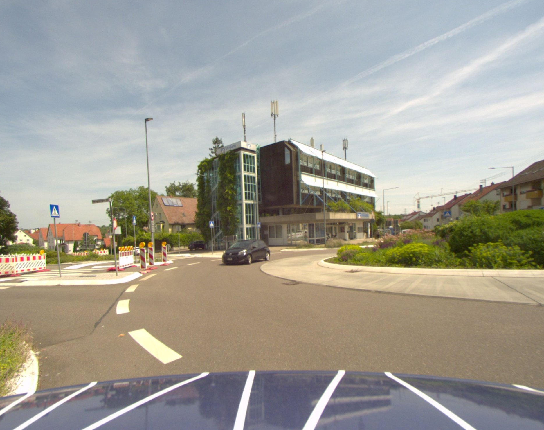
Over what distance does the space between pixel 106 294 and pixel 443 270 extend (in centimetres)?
1097

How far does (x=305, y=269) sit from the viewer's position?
1224cm

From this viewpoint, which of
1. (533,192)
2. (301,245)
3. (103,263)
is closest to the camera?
(103,263)

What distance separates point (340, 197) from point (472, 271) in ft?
101

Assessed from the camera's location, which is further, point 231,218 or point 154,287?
point 231,218

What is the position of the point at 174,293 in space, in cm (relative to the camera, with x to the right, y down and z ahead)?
(-306, 244, 781)

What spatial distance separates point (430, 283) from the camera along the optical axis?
760 cm

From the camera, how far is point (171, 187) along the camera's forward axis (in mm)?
74347

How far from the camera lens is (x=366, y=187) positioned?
52.6 metres

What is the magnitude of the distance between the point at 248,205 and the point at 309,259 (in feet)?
62.8

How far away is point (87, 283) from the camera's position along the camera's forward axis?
9.60 meters

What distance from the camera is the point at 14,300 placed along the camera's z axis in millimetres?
7577

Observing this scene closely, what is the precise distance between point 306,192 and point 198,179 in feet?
50.8

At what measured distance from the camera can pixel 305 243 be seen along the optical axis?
94.0 feet

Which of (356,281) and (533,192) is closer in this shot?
(356,281)

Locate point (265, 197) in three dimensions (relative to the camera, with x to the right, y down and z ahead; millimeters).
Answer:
(-1049, -2386, 36774)

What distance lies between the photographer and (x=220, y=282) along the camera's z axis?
951 centimetres

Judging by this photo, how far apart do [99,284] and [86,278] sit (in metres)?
2.27

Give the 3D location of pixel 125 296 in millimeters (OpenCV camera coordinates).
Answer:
(-4512, 2483, 7616)

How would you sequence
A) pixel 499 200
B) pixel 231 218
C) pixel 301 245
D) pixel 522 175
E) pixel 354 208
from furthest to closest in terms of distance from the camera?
pixel 499 200 > pixel 522 175 > pixel 354 208 > pixel 231 218 > pixel 301 245

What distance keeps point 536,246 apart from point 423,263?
289 centimetres

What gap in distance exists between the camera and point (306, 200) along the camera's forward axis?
36.3m

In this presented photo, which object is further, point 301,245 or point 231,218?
point 231,218
